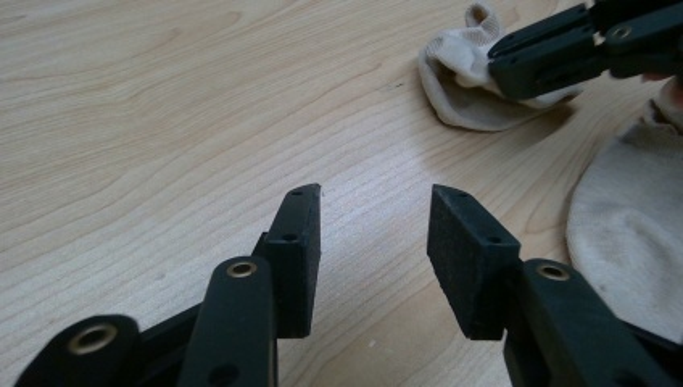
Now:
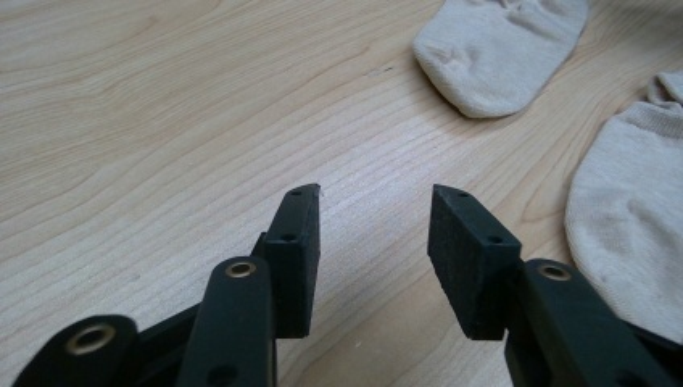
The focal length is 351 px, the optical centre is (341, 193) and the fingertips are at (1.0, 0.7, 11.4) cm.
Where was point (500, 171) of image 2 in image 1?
[505, 185]
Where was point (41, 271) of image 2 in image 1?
[71, 268]
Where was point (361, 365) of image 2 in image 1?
[375, 363]
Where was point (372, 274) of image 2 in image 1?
[385, 279]
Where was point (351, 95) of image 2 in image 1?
[365, 109]
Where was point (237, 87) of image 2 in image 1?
[256, 98]
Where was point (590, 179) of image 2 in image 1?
[590, 194]
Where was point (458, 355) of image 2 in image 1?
[466, 356]
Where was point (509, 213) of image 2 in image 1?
[514, 224]
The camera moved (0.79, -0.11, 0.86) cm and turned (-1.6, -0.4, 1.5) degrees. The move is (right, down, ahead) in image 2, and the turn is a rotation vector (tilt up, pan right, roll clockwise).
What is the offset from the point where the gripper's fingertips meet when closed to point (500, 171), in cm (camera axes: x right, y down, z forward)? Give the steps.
In image 1: (505, 185)
Lens distortion: small
Without the rotation = (505, 185) rotated by (1.6, 0.4, -1.5) degrees = (508, 171)
Disparity in x = 508 - 500 = 8 px, too small to triangulate
Depth: about 16.5 cm
Right of the camera = (x - centre x) * depth / focal length = (500 - 341) * 16.5 / 351 = 7.5 cm
Down from the camera = (y - centre y) * depth / focal length = (171 - 193) * 16.5 / 351 = -1.0 cm
Offset = (right, down, depth) - fingertips = (7.5, -1.0, 16.5) - (1.0, 0.7, 11.4) = (6.5, -1.7, 5.1) cm
Between the fingers? no
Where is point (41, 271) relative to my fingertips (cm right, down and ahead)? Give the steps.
In image 1: (71, 268)
Lens distortion: small
Without the rotation = (71, 268) rotated by (1.6, 0.4, -1.5) degrees = (78, 264)
Disparity in x = 78 - 41 = 37 px
Pixels from centre = 78 - 341 = -263 px
Depth = (focal length * move right - pixels from centre * move ahead) / disparity = (351 * 0.79 - (-263) * 0.86) / 37 = (277.29 - (-226.18)) / 37 = 503.47 / 37 = 13.6 cm
Right of the camera: about -11.8 cm
Down from the camera: about 3.1 cm
Offset = (right, down, depth) - fingertips = (-11.8, 3.1, 13.6) - (1.0, 0.7, 11.4) = (-12.8, 2.4, 2.2) cm
Between the fingers? no
